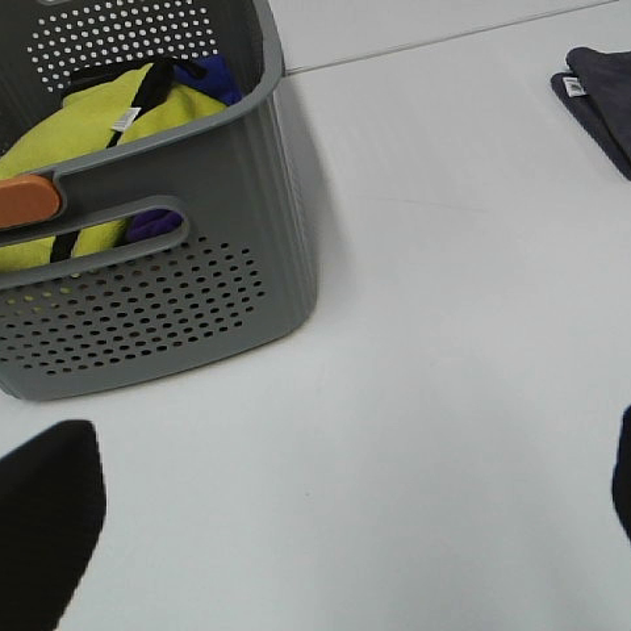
how far ahead of the gripper tips is the grey perforated basket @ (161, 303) along its axis
Answer in cm. Round it. Number only. -> 25
Is the grey perforated basket on the gripper's right or left side? -> left
